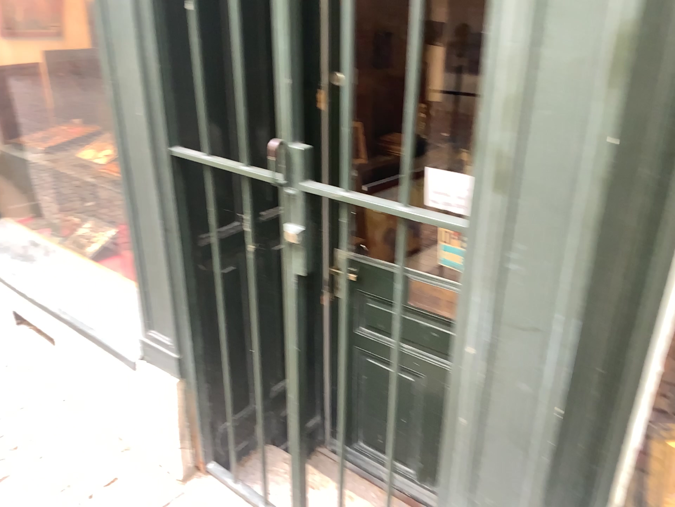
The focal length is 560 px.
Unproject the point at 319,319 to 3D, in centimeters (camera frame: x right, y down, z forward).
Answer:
(-5, 25, 218)

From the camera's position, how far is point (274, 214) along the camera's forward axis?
185 cm

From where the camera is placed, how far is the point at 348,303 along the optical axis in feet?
6.91

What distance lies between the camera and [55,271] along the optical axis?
7.38 feet

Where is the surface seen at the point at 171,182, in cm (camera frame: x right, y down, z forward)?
(-42, -19, 147)

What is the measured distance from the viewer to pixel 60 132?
2729mm

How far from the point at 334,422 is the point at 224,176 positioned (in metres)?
1.23

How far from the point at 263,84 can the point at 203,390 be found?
1.11 metres

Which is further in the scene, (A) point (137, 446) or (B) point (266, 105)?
(A) point (137, 446)

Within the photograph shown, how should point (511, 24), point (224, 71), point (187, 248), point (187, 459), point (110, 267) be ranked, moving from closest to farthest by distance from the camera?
1. point (511, 24)
2. point (224, 71)
3. point (187, 248)
4. point (187, 459)
5. point (110, 267)

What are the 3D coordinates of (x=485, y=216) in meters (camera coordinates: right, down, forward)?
(0.24, -0.06, 0.88)

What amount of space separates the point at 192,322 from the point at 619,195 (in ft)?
4.07

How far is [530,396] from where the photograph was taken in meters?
0.96

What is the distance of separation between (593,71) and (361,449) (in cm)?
190

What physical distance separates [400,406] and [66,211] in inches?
78.6

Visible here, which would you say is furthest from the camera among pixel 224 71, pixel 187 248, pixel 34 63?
pixel 34 63

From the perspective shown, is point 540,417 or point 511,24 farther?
point 540,417

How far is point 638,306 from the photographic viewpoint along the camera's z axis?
36.8 inches

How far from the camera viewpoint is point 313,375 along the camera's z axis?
7.59 feet

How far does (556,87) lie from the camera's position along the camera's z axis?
77 centimetres

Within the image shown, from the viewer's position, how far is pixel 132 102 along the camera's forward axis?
1.39 m

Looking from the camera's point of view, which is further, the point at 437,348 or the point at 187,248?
the point at 437,348

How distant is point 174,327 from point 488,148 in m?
1.11
